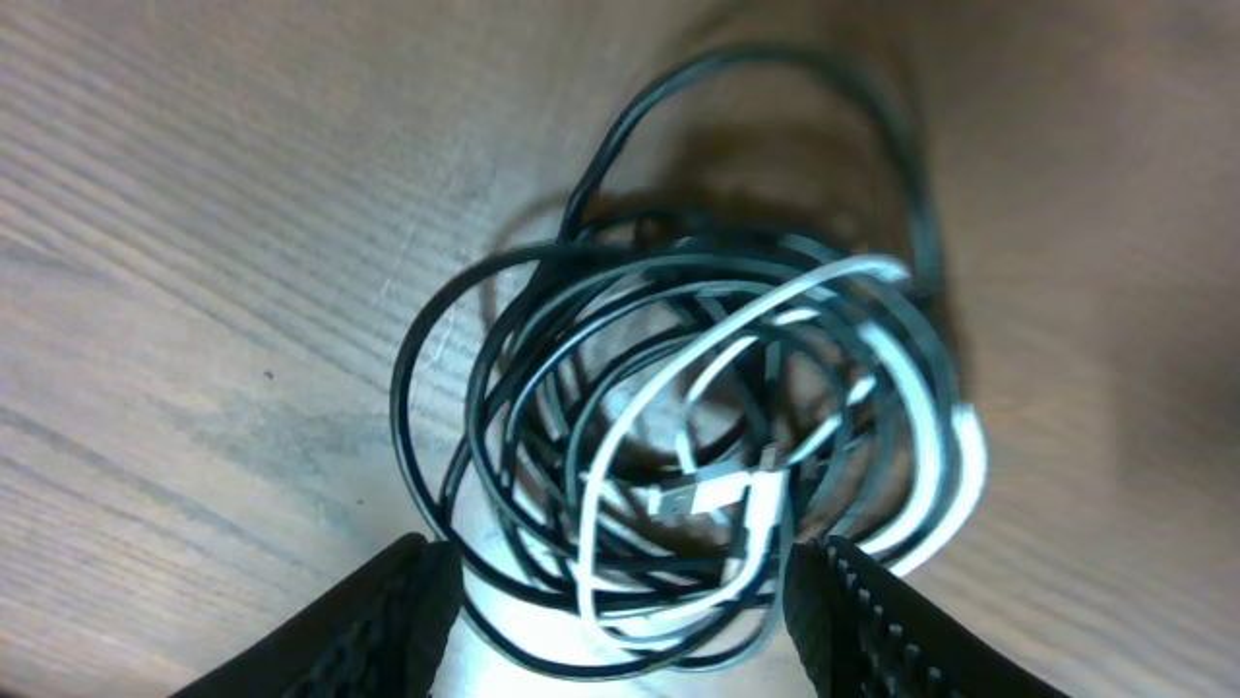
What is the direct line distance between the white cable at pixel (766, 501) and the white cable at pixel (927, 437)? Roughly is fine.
Approx. 49 mm
